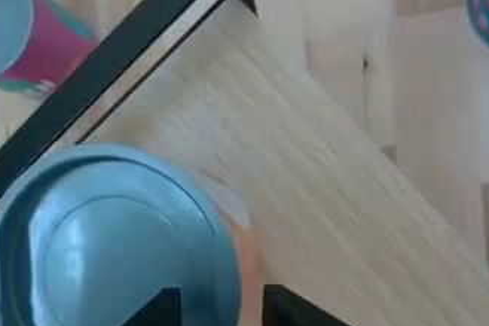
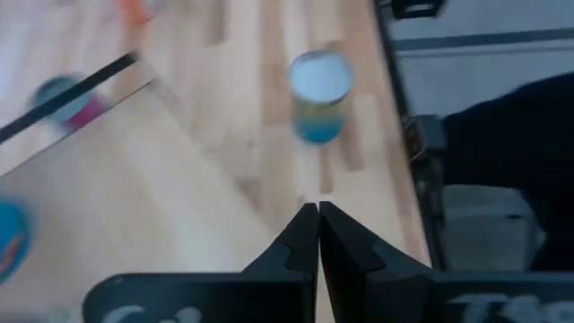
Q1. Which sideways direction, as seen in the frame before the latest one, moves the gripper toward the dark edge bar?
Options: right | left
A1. left

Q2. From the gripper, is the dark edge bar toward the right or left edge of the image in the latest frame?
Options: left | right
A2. right

